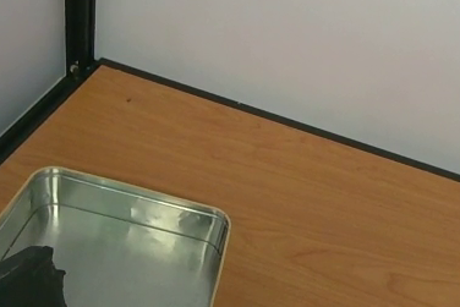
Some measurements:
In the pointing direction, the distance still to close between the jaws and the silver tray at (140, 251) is 10.7 inches.
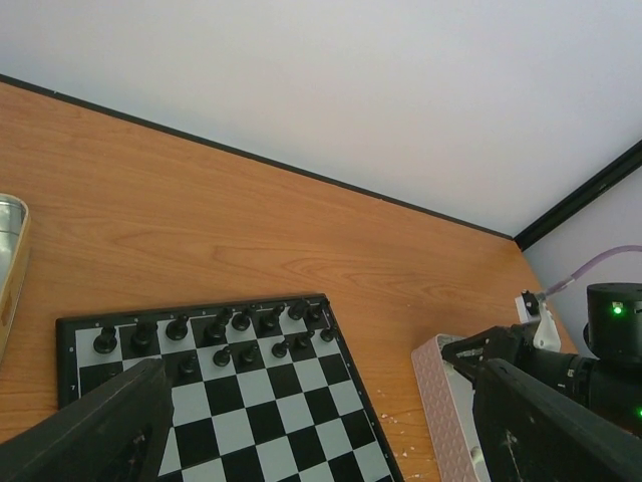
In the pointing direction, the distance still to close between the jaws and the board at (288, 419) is 7.5 inches.
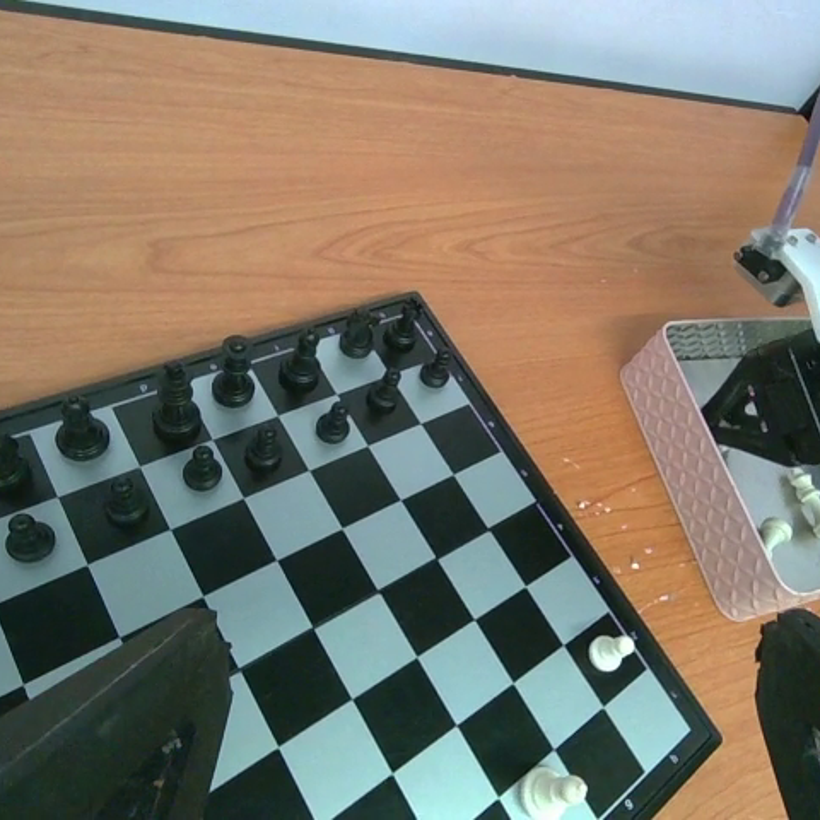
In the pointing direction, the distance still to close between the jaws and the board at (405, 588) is 6.4 inches.
